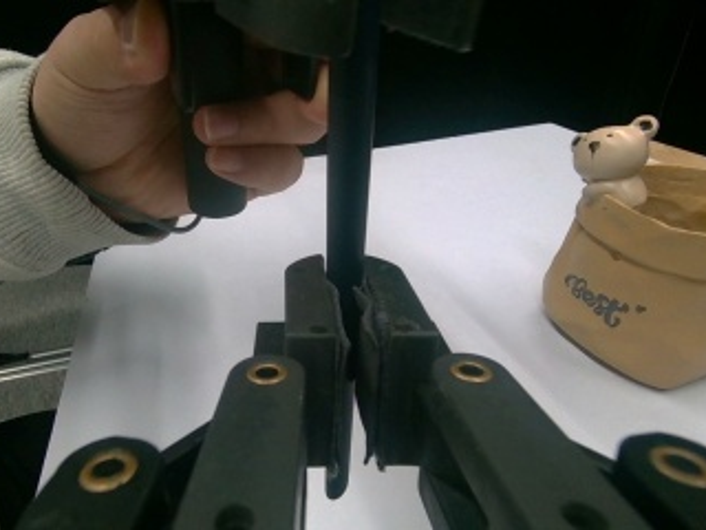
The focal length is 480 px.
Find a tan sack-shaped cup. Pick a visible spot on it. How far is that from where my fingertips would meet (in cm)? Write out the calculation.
Where the fingertips would meet: pixel (335, 293), depth ≈ 11.2 cm
Tan sack-shaped cup: pixel (656, 270), depth ≈ 18.8 cm
Forward = object depth − fingertip depth = 18.8 − 11.2 = 7.6 cm
Right of the fingertips ≈ 13.3 cm
Down from the fingertips ≈ -0.4 cm
Straight-line distance = √(forward² + right² + down²) = √(7.6² + 13.3² + (-0.4)²) = 15.3 cm
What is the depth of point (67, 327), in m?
1.444
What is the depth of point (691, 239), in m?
0.175
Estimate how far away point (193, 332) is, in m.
0.265
